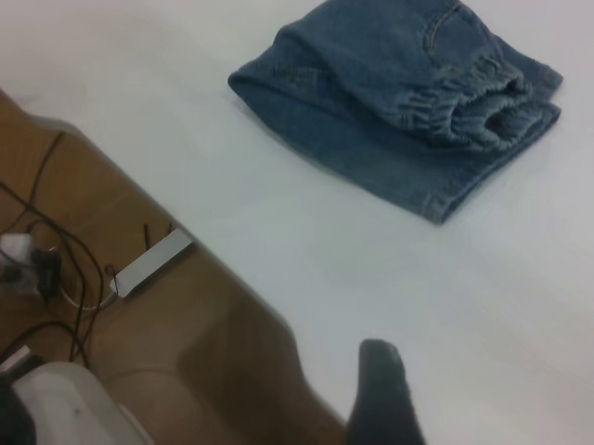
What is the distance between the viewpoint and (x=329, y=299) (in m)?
0.446

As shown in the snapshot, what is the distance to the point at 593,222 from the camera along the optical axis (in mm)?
475

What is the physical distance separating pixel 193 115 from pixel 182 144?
37mm

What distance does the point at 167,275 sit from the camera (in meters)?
1.411

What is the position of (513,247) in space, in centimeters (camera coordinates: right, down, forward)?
(18.1, 1.6, 46.5)

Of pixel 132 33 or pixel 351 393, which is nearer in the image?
pixel 351 393

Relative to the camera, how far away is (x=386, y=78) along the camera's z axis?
49.8cm

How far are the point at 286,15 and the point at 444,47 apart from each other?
192 millimetres

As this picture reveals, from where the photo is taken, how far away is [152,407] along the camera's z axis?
4.107 feet

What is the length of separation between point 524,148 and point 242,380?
0.919 meters

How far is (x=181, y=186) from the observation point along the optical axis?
513 mm

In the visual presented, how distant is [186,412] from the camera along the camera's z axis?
4.079ft

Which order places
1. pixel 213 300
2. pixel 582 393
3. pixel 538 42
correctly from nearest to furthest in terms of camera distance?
pixel 582 393 < pixel 538 42 < pixel 213 300

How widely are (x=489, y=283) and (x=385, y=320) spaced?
8.9 cm

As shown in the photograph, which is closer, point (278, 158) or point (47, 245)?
point (278, 158)

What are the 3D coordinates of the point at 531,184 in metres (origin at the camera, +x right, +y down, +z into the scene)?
(0.209, -0.038, 0.497)

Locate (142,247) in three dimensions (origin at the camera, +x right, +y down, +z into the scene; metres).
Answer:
(-0.384, 0.049, 1.452)

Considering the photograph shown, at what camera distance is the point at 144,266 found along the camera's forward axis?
4.581 feet

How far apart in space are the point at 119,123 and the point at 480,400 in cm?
40.8

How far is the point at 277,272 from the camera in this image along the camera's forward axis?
0.462 m

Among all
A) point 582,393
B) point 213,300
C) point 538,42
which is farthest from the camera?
point 213,300

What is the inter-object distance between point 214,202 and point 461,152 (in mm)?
218

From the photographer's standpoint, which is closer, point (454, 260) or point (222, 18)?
point (454, 260)
